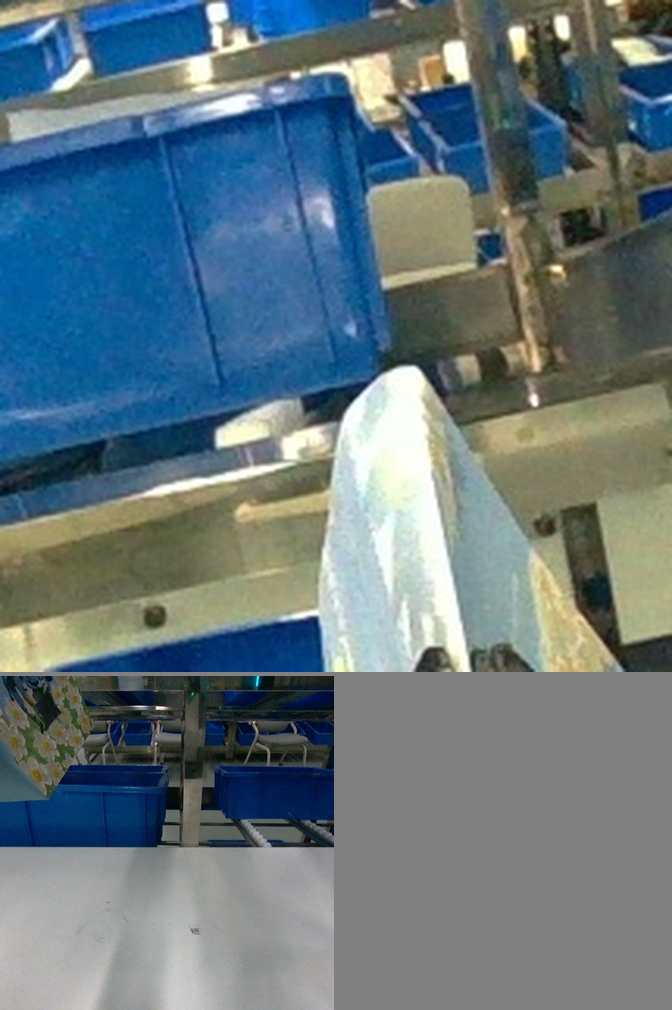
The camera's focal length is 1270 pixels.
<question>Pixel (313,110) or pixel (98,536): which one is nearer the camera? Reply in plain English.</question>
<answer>Pixel (98,536) is nearer the lens.</answer>
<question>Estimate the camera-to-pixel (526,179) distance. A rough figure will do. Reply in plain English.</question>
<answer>About 44 in from the camera.</answer>
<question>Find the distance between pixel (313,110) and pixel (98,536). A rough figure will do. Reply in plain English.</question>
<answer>Around 14 in, point to point.</answer>
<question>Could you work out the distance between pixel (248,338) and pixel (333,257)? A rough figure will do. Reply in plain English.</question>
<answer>It's about 3 in.</answer>
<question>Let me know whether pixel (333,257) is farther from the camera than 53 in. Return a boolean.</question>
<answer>false</answer>
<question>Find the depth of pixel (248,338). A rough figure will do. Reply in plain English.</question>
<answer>29 in from the camera.</answer>
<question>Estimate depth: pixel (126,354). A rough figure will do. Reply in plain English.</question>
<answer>Maybe 29 in.</answer>
